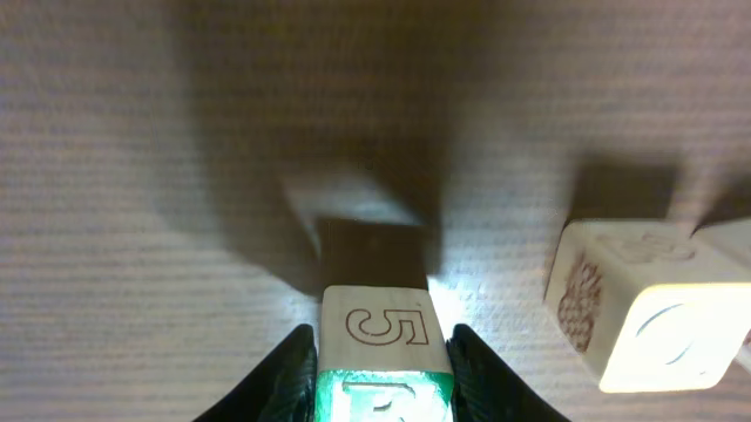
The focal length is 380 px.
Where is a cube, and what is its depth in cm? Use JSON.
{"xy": [384, 365], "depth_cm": 8.0}
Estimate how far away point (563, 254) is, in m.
0.104
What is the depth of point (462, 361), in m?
0.076
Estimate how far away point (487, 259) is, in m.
0.106
